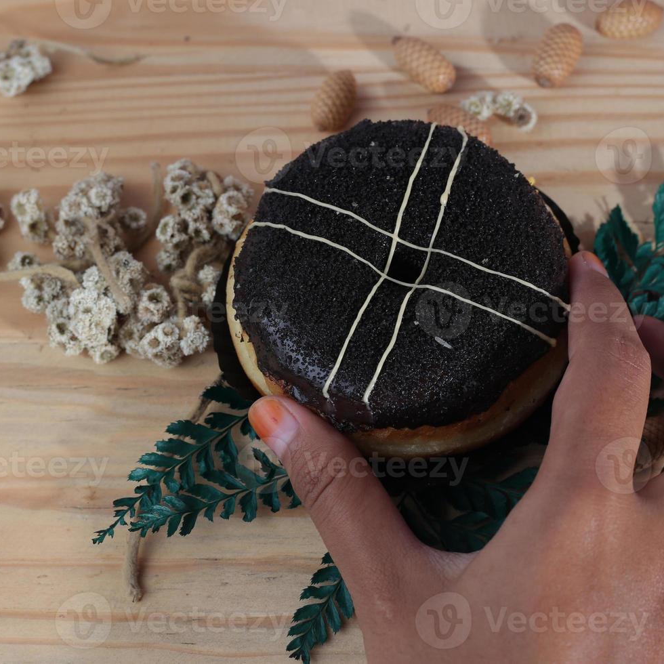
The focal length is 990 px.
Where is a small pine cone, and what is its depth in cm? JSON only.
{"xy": [461, 120], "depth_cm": 28.2}
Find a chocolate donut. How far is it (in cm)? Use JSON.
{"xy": [403, 288], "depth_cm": 21.5}
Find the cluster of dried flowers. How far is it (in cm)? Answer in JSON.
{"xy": [98, 261], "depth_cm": 26.6}
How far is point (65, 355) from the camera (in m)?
0.279
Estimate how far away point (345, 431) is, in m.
0.216
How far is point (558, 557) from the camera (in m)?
0.181
